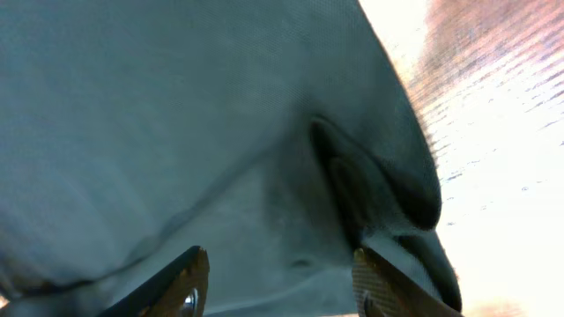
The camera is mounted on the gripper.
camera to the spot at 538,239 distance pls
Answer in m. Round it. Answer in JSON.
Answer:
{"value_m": 0.11}
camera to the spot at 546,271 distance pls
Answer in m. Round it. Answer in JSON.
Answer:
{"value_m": 0.12}
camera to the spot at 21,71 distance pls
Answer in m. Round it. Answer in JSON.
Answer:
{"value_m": 0.17}
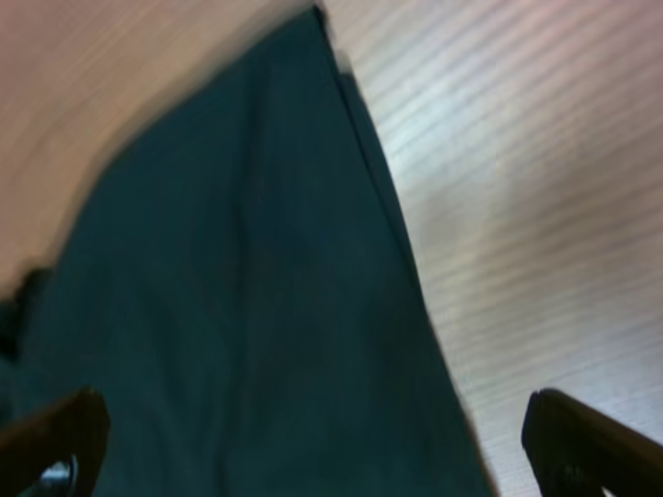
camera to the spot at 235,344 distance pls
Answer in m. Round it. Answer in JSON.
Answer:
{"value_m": 0.30}
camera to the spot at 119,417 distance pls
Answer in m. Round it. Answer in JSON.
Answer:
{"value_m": 0.36}
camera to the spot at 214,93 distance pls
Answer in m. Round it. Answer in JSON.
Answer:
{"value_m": 0.27}
